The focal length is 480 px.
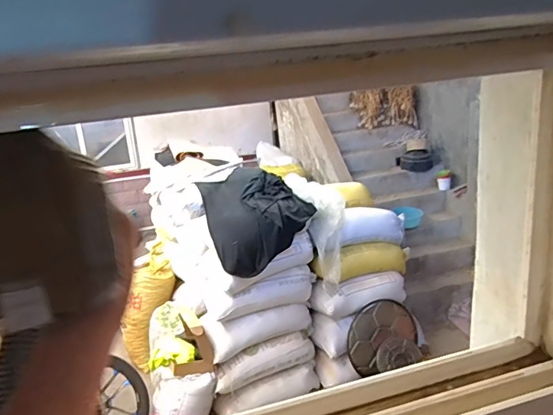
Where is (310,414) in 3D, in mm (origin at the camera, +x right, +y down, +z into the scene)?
(32, 197, 456)

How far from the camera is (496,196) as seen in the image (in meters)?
0.583

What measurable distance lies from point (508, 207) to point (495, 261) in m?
0.077

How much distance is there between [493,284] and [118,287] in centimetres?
49.0

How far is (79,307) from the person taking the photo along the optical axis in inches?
11.75

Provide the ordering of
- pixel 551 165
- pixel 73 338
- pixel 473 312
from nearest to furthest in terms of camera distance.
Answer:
pixel 73 338 < pixel 551 165 < pixel 473 312

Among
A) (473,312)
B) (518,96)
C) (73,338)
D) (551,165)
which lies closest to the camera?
(73,338)

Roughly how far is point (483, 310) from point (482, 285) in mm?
37

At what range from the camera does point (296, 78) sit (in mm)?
308

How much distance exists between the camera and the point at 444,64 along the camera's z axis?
0.308 meters

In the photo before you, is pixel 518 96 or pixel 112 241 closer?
pixel 112 241

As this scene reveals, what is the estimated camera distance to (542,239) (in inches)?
19.08

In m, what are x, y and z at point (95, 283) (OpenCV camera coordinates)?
(-0.115, 0.048, 0.303)

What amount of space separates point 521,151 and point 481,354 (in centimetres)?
22.5

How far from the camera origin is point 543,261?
1.614 feet

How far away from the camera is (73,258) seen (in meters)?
0.297

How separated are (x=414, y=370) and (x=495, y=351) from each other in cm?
9.7

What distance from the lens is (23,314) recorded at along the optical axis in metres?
0.285

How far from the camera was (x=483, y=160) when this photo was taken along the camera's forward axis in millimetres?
590

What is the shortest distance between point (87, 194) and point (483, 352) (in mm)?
427

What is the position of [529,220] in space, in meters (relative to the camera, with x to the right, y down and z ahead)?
(0.259, 0.013, 0.493)

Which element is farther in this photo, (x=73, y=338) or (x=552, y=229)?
(x=552, y=229)

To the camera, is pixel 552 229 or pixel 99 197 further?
pixel 552 229
